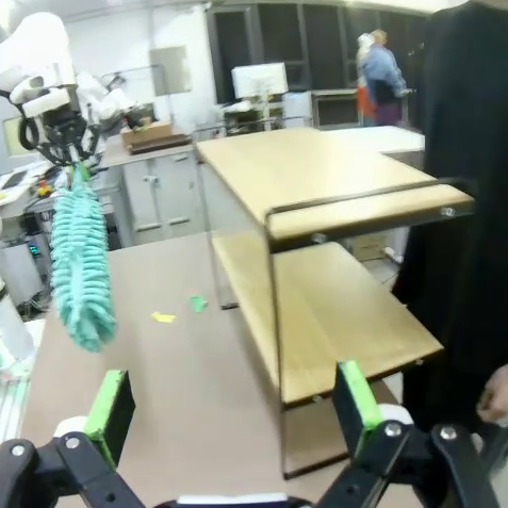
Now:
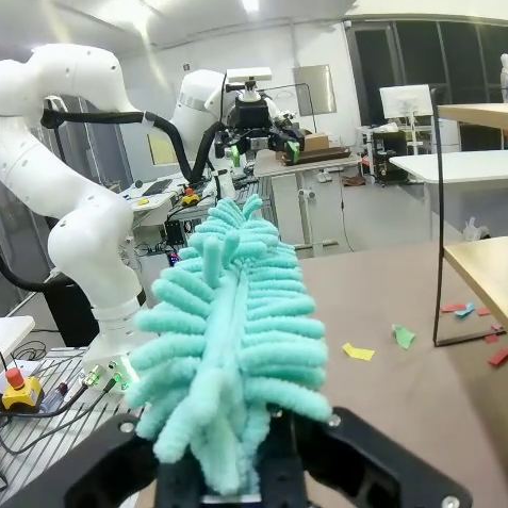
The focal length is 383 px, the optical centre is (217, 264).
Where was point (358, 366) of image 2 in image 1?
[163, 328]
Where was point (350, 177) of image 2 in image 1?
hidden
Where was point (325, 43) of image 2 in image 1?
[183, 24]
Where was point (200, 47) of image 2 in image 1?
hidden
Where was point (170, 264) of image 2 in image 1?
[31, 253]
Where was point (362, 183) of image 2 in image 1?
hidden
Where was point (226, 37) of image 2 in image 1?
[86, 22]
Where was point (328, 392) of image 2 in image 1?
[140, 347]
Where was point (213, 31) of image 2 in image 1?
[74, 16]
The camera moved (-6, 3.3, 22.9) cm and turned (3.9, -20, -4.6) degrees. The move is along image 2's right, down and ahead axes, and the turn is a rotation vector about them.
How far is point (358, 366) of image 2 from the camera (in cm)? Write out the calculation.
Same point in image 1: (163, 328)
Lens distortion: too large to triangulate
Depth ≈ 51.1 cm
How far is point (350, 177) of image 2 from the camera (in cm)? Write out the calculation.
Same point in image 1: hidden, so can't triangulate
Depth ≈ 536.9 cm
